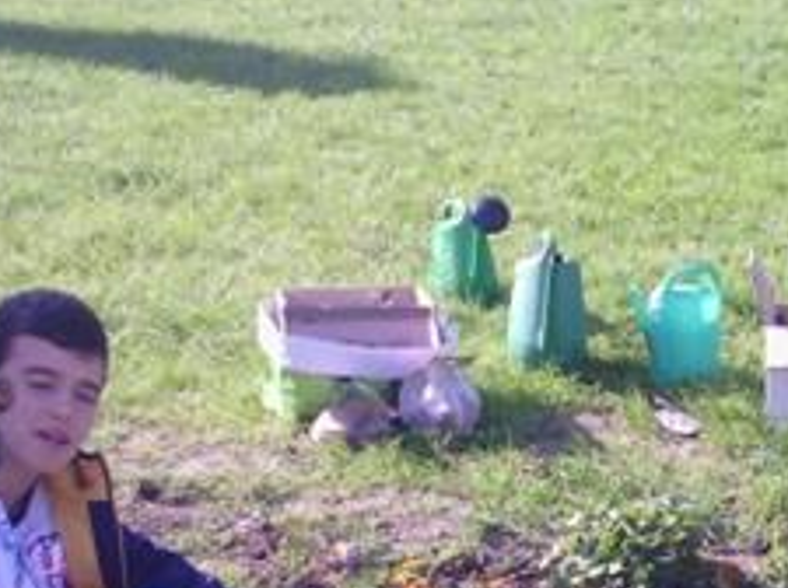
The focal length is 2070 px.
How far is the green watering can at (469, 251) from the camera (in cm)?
683.2
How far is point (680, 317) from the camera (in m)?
6.066
